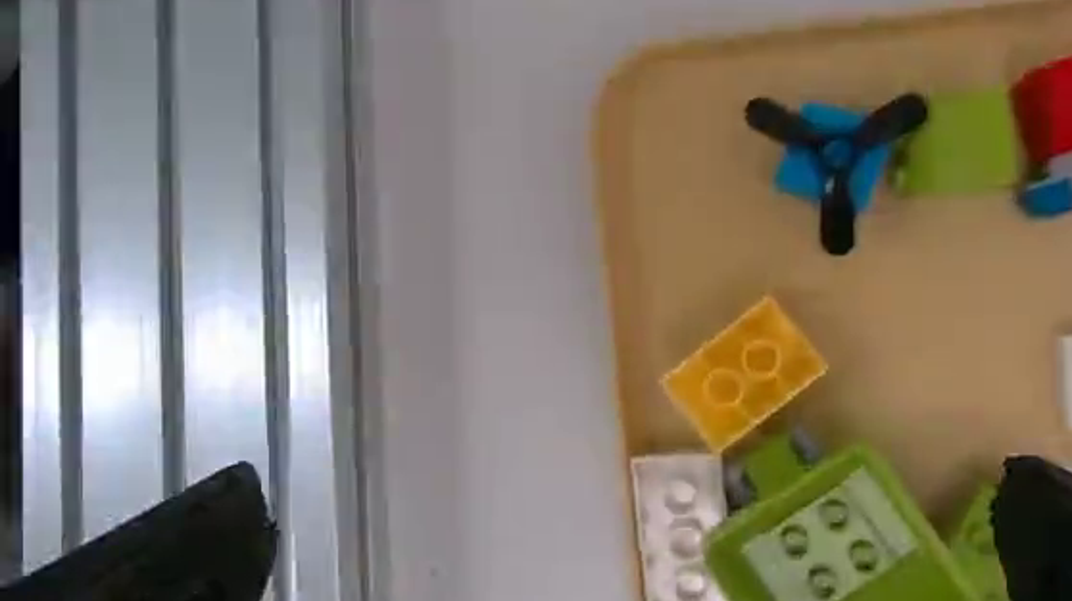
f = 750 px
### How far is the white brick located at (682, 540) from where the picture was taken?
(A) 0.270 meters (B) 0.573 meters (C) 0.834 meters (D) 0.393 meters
A

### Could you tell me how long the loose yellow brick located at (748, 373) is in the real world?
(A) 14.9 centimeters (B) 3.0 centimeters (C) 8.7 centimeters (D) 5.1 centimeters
D

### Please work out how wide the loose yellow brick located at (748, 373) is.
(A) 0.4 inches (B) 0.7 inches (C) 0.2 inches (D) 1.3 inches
D

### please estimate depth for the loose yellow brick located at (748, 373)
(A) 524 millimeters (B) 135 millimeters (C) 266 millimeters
C

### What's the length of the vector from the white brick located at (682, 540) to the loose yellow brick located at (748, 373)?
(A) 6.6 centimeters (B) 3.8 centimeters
A

